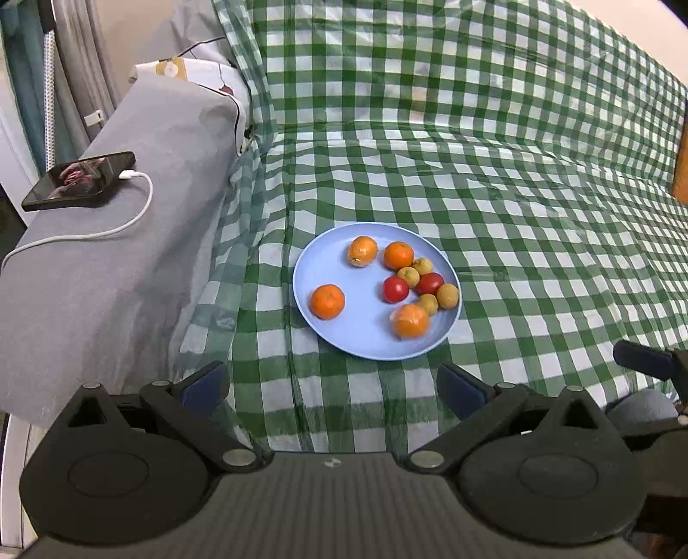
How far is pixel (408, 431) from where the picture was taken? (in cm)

Roughly 28.4 centimetres.

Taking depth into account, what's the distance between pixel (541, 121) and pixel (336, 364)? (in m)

Roughly 0.742 metres.

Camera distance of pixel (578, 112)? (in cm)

Roughly 53.8 centimetres.

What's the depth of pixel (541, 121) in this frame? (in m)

Roughly 0.582 metres.

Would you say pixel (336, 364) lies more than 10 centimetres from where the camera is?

Yes.

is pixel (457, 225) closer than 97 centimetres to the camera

Yes.

